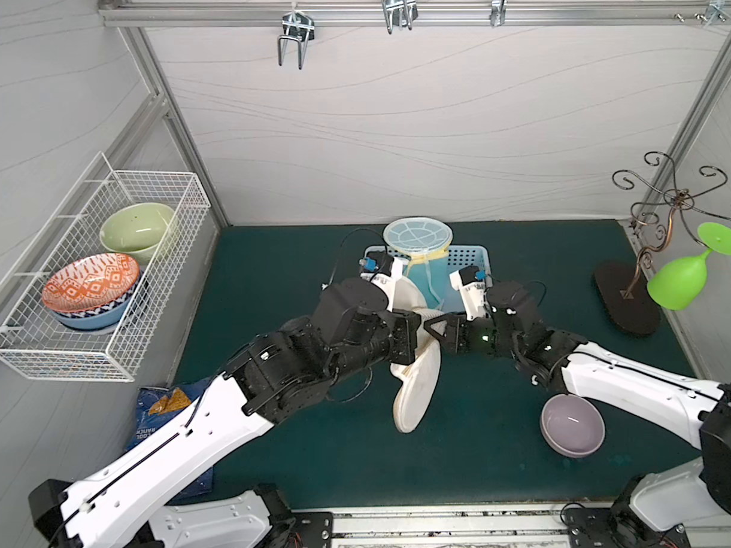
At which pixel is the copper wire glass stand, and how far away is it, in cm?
(628, 295), 105.6 cm
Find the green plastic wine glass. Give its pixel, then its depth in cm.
(679, 282), 81.5 cm
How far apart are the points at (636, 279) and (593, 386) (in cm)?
54.3
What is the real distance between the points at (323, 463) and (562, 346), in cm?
51.5
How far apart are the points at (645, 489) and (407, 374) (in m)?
0.38
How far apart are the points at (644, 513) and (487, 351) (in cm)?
31.6
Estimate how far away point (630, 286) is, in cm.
103.5
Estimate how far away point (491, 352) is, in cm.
70.0
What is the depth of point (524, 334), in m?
0.64
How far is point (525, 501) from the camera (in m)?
0.79
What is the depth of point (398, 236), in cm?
111.0
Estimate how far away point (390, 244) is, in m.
1.06
